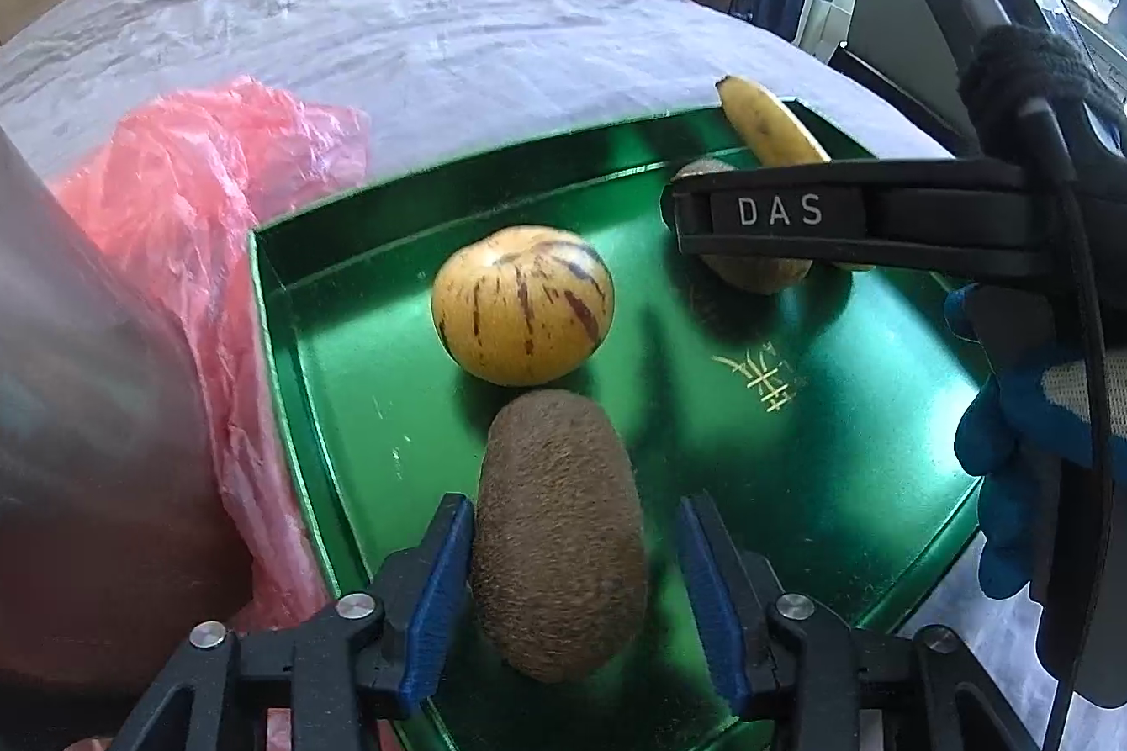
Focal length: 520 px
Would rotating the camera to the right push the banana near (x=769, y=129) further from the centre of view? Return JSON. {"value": "no"}
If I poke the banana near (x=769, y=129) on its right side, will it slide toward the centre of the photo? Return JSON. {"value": "yes"}
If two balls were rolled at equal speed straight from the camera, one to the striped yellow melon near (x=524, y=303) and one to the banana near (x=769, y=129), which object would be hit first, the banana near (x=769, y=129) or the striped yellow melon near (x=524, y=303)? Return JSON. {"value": "the striped yellow melon"}
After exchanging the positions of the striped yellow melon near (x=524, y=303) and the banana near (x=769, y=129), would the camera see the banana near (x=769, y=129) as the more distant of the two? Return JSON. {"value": "no"}
